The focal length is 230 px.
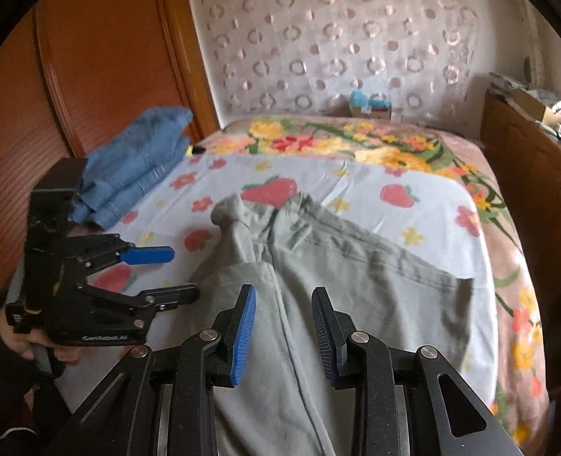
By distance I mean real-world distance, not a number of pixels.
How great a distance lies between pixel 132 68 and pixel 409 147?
4.422 feet

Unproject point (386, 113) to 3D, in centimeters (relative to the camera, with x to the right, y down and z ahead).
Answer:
(78.6, -85.8, 145.7)

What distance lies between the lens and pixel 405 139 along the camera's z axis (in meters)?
0.968

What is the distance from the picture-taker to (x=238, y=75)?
1794mm

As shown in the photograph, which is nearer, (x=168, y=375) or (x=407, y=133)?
(x=168, y=375)

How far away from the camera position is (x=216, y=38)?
154.8 cm

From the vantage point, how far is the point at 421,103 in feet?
4.615

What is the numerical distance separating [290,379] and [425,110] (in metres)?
2.023

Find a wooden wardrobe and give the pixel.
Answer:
[100,56]

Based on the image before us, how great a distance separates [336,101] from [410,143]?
1.040m

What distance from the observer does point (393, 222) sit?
0.778ft

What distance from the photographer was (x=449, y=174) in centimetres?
72.9

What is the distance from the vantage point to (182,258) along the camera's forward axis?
0.248 m

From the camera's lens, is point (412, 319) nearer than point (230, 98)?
Yes

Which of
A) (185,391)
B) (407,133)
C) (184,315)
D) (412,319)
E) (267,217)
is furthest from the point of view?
(407,133)

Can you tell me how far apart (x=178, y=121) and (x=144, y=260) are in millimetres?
304

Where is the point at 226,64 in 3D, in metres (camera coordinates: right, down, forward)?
(-0.503, -1.521, 1.737)

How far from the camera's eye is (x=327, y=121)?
1206 millimetres
